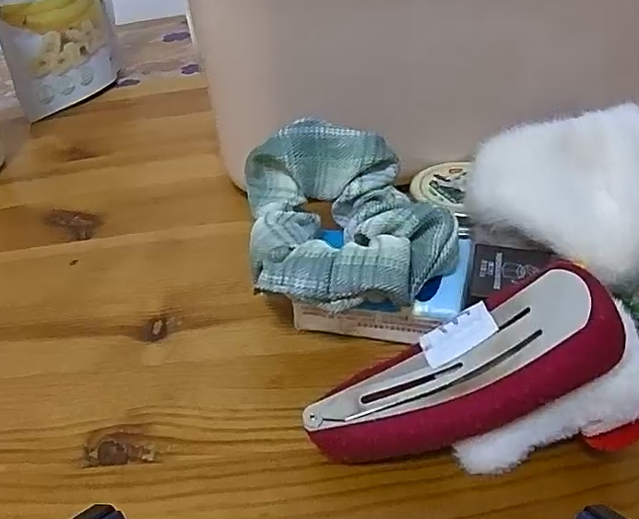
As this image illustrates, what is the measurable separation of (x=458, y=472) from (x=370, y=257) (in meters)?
0.08

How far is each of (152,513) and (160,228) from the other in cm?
16.7

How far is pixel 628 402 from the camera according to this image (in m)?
0.19

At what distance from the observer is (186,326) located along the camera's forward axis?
0.900ft

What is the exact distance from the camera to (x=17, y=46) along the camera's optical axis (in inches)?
17.42

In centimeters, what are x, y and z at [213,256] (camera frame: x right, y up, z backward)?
(-4.8, 0.2, -31.2)

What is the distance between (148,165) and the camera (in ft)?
1.29

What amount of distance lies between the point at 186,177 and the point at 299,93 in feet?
0.34

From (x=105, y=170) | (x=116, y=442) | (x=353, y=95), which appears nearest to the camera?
(x=116, y=442)

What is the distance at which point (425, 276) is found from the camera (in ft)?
0.79

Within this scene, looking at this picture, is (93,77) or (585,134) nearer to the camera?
(585,134)

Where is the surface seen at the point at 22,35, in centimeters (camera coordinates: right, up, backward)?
(-21.1, 16.5, -44.3)

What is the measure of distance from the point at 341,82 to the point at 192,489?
0.18m

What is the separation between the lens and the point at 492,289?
9.22 inches

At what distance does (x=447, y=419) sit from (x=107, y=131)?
0.33 metres

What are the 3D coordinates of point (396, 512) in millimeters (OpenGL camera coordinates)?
(23, -76, -198)

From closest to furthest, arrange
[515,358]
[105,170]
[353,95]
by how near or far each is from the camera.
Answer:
[515,358] → [353,95] → [105,170]

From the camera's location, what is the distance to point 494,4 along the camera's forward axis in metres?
0.28

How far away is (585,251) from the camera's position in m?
0.24

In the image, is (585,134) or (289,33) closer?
(585,134)

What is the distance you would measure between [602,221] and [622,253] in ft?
0.05

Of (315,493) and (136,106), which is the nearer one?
(315,493)

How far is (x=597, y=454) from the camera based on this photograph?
20.9cm
